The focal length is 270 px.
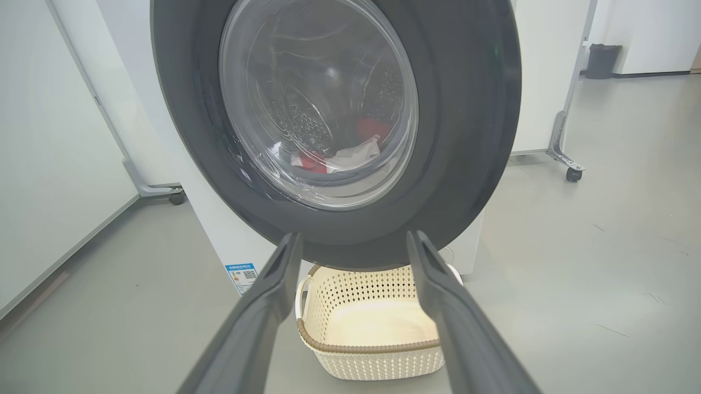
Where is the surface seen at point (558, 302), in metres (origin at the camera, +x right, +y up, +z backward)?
(0.453, -0.203, -0.575)

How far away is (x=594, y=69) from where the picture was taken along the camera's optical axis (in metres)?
2.234

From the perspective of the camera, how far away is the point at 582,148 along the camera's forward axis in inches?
45.82

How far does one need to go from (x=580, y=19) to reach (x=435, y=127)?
3.071ft

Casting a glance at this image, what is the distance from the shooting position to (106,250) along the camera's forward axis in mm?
783

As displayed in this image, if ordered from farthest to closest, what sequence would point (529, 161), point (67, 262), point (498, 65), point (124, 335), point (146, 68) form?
point (529, 161) → point (67, 262) → point (124, 335) → point (146, 68) → point (498, 65)

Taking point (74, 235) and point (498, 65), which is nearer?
point (498, 65)

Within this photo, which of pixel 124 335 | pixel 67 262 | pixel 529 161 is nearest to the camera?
pixel 124 335

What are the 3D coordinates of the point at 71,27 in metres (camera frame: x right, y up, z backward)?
(-0.837, 0.549, -0.750)

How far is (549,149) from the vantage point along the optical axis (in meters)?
1.044

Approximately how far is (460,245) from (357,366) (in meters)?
0.318

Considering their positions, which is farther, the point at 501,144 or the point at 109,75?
the point at 109,75

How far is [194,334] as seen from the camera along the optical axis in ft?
1.769

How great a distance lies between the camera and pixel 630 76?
84.79 inches

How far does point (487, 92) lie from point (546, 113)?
968mm

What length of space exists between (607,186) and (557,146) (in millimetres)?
220

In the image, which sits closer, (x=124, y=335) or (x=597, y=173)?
(x=124, y=335)

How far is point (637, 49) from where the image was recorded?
2038mm

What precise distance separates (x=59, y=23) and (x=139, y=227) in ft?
2.144

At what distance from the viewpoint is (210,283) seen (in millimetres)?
656

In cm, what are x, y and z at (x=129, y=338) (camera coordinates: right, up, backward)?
(-44.2, -25.8, -52.2)

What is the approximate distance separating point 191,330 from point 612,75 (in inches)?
133.28

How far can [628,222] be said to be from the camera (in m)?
0.744
